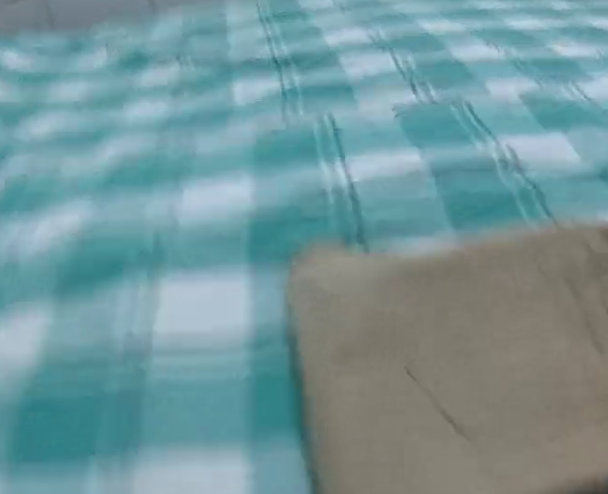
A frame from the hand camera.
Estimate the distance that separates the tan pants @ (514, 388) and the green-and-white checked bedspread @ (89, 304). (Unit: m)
Best guess: 0.339 meters.
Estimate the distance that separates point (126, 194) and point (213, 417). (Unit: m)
Best guess: 0.335 meters.
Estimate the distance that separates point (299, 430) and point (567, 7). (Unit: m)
Best guess: 1.092 meters.
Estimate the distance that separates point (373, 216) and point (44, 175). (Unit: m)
Best guess: 0.447 meters.
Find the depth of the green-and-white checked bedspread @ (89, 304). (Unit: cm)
Estimated at 45.3 centimeters.
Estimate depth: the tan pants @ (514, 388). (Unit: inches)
It's 11.9 inches away.
